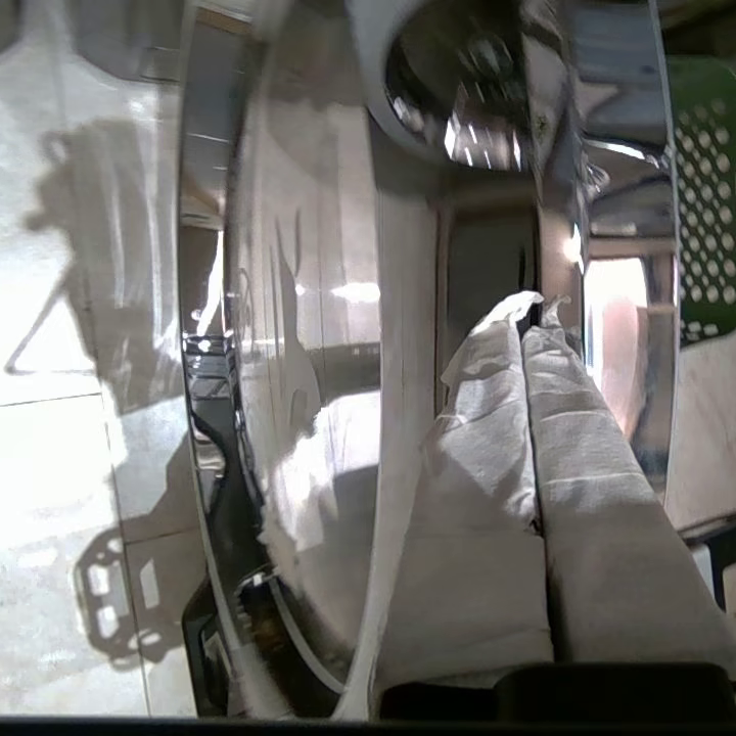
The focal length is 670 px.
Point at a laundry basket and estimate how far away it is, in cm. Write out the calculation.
Location: (719, 146)
Edges: (723, 63), (735, 329)
Apparent span = √((735 - 723)² + (329 - 63)²) = 266 px
Real span ≈ 38.5 cm
Distance from the camera = focal length × real span / apparent span = 670 × 38.5 / 266 = 97.0 cm
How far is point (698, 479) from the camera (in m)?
1.498
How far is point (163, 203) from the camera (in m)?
0.899
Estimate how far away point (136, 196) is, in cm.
88.3
